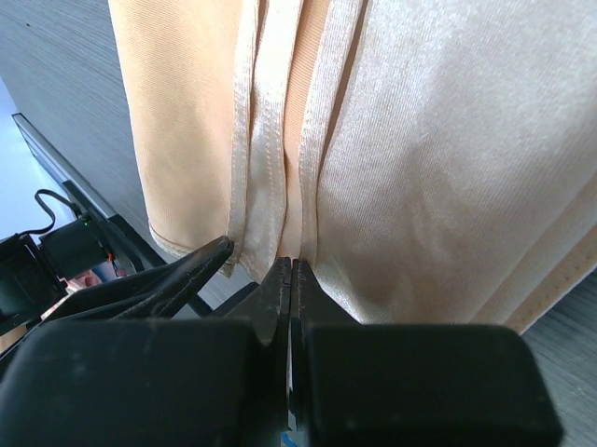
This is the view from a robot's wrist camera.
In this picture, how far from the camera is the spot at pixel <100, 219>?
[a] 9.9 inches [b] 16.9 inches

b

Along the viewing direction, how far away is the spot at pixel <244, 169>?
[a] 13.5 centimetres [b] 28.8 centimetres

a

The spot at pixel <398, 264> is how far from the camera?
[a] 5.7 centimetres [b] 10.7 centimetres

b

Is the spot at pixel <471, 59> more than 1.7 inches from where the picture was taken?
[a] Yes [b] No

a

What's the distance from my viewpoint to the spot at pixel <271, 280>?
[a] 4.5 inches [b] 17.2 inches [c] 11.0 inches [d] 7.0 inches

a

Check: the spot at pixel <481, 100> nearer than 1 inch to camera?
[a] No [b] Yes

a

